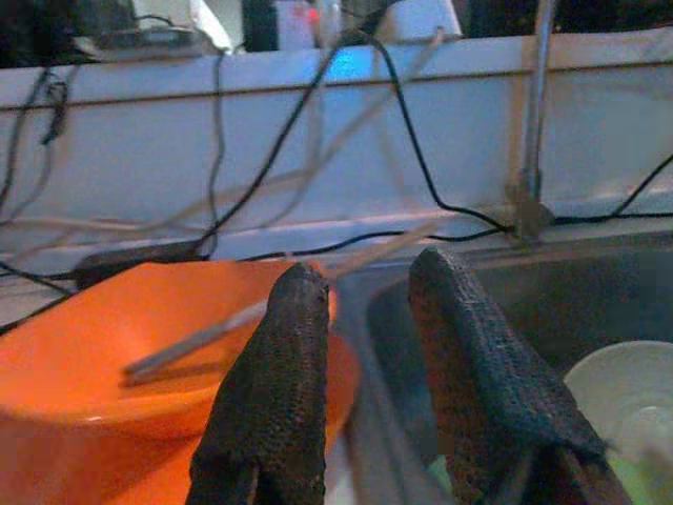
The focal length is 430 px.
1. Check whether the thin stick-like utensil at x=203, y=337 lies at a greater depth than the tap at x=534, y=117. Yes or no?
No
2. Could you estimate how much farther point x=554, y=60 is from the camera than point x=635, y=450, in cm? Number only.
8.1
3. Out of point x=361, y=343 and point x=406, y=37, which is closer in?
point x=361, y=343
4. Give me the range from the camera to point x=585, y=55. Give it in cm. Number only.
46.6
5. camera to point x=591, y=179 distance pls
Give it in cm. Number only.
55.6
